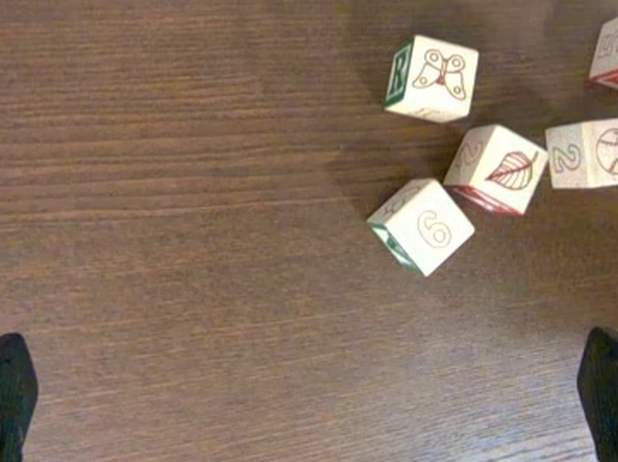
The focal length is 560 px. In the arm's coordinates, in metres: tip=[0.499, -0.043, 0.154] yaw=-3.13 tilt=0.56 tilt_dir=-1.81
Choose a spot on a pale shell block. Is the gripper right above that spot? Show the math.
Pale shell block: at (421, 226)
Where the gripper would land: (254, 268)
Gap right in the picture ≈ 0.069 m
Gap up in the picture ≈ 0.020 m
Picture right, in the arm's axes = (cos(yaw), sin(yaw)) = (cos(-3.13), sin(-3.13)) = (-1.000, -0.012)
Picture up, in the arm's axes = (-sin(yaw), cos(yaw)) = (0.012, -1.000)
Move = gap right · picture right + gap up · picture up = 0.069 · (-1.000, -0.012) + 0.020 · (0.012, -1.000) = (-0.069, -0.021) m
New position = tip + move = (0.499, -0.043) + (-0.069, -0.021) = (0.430, -0.064) m
Length of the move = √((-0.069)² + (-0.021)²) = 0.072 m
Lined up (within 0.02 m)? 0.072 ≥ 0.02, so no
